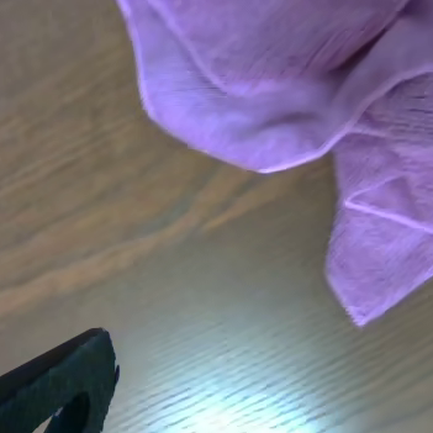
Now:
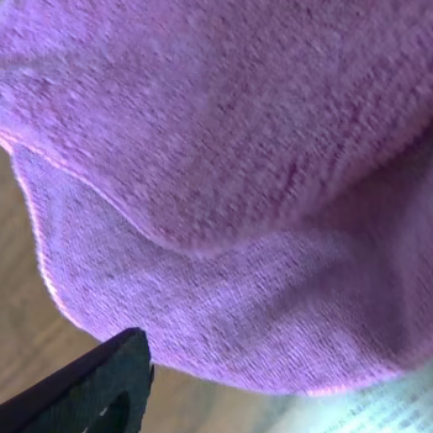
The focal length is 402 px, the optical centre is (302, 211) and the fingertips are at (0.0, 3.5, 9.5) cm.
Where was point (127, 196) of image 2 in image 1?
[203, 54]
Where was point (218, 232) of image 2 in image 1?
[247, 81]
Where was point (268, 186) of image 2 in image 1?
[278, 64]
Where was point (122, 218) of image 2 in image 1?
[196, 65]
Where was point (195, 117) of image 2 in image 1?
[248, 28]
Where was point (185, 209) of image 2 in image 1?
[233, 67]
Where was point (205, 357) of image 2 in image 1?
[219, 144]
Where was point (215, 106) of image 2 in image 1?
[260, 26]
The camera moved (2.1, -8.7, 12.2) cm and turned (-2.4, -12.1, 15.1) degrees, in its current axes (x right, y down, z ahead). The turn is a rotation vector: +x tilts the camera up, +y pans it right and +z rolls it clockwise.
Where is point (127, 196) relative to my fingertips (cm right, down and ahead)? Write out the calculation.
In image 1: (203, 54)
Lens distortion: small
Corrected for the turn = (203, 54) rotated by (2.4, 12.1, -15.1) degrees = (250, 61)
Disparity in y = 61 - 196 = -135 px
Pixels from centre = 61 - 211 = -150 px
Depth = (focal length * move down - pixels from centre * move ahead) / disparity = (402 * (-8.7) - (-150) * 12.2) / (-135) = (-3497.4 - (-1830)) / (-135) = -1667.4 / (-135) = 12.4 cm
Right of the camera = (x - centre x) * depth / focal length = (127 - 302) * 12.4 / 402 = -5.4 cm
Down from the camera = (y - centre y) * depth / focal length = (196 - 211) * 12.4 / 402 = -0.5 cm
Offset = (right, down, depth) - fingertips = (-5.4, -0.5, 12.4) - (0.0, 3.5, 9.5) = (-5.4, -4.0, 2.9) cm
Is that point where the fingertips would close? no
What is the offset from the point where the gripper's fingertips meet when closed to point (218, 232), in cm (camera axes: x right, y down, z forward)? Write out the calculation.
In image 1: (247, 81)
Lens distortion: small
Corrected for the turn = (247, 81) rotated by (2.4, 12.1, -15.1) degrees = (297, 72)
Disparity in y = 72 - 232 = -160 px
Pixels from centre = 72 - 211 = -139 px
Depth = (focal length * move down - pixels from centre * move ahead) / disparity = (402 * (-8.7) - (-139) * 12.2) / (-160) = (-3497.4 - (-1695.8)) / (-160) = -1801.6 / (-160) = 11.3 cm
Right of the camera = (x - centre x) * depth / focal length = (218 - 302) * 11.3 / 402 = -2.4 cm
Down from the camera = (y - centre y) * depth / focal length = (232 - 211) * 11.3 / 402 = 0.6 cm
Offset = (right, down, depth) - fingertips = (-2.4, 0.6, 11.3) - (0.0, 3.5, 9.5) = (-2.4, -2.9, 1.8) cm
Is that point where the fingertips would close? no
